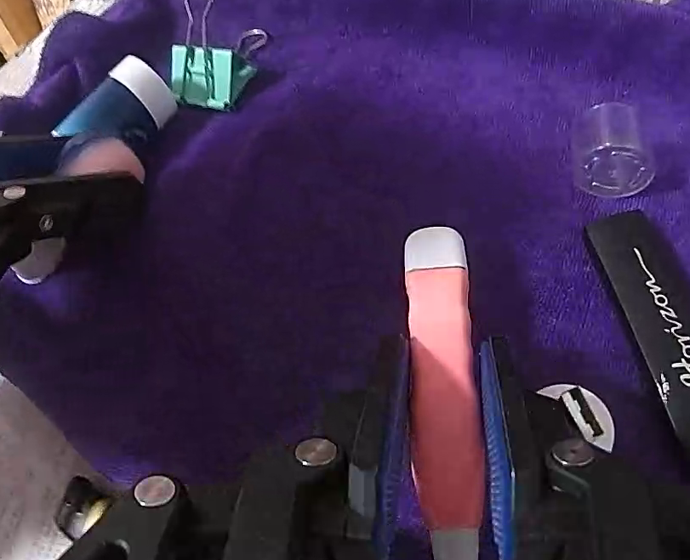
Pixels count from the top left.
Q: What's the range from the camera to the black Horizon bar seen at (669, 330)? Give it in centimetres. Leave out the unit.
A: 11.6
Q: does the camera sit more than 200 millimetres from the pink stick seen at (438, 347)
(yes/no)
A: no
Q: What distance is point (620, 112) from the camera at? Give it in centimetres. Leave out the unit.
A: 13.5
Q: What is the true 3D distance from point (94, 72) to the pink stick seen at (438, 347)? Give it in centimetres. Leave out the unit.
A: 22.6
